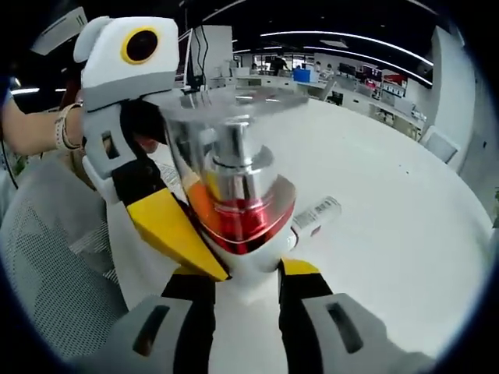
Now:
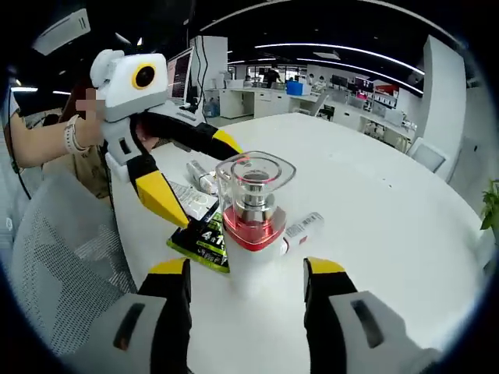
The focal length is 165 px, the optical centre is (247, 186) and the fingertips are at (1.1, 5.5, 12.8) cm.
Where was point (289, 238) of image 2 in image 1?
[299, 229]
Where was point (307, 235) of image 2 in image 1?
[321, 225]
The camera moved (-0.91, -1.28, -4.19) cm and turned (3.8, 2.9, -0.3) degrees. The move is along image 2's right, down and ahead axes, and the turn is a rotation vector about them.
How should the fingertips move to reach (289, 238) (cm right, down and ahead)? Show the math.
In image 1: (299, 229)
Lens distortion: small
Without the rotation = (299, 229) rotated by (-3.8, -2.9, 0.3) degrees = (291, 240)
Parallax in x = 291 - 289 = 2 px, too small to triangulate
Estimated depth ~ 20.9 cm
Right of the camera ~ 5.6 cm
Down from the camera ~ 7.0 cm
From the fingertips = (right, down, depth) - fingertips = (5.6, 7.0, 20.9) - (1.1, 5.5, 12.8) = (4.5, 1.5, 8.1) cm
Between the fingers? no
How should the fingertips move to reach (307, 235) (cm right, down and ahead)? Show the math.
In image 1: (321, 225)
Lens distortion: small
Without the rotation = (321, 225) rotated by (-3.8, -2.9, 0.3) degrees = (312, 236)
Parallax in x = 312 - 307 = 5 px, too small to triangulate
Estimated depth ~ 22.2 cm
Right of the camera ~ 8.7 cm
Down from the camera ~ 7.2 cm
From the fingertips = (right, down, depth) - fingertips = (8.7, 7.2, 22.2) - (1.1, 5.5, 12.8) = (7.6, 1.7, 9.4) cm
Between the fingers? no
